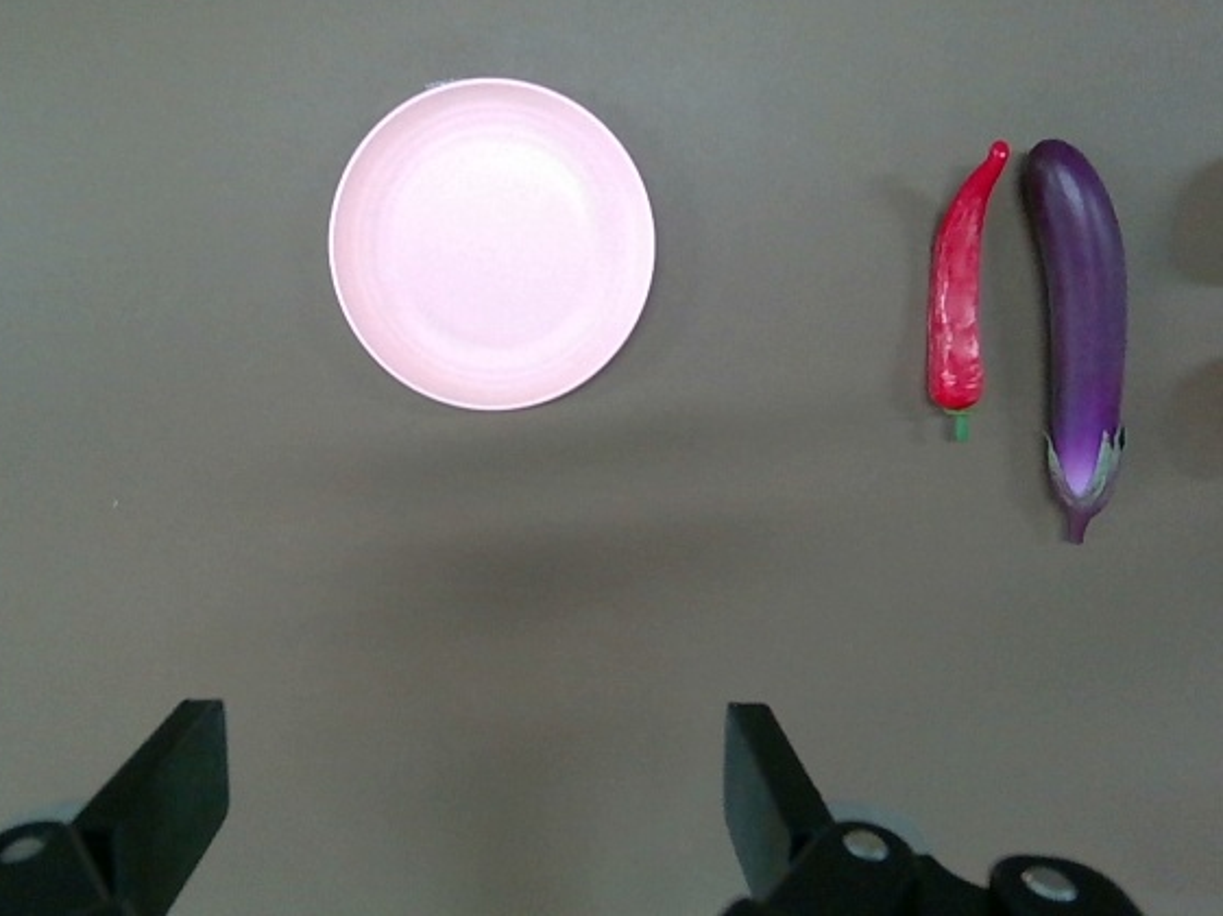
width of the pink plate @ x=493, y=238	7.7 inches
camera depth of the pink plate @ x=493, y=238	20.7 inches
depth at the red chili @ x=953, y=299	20.0 inches
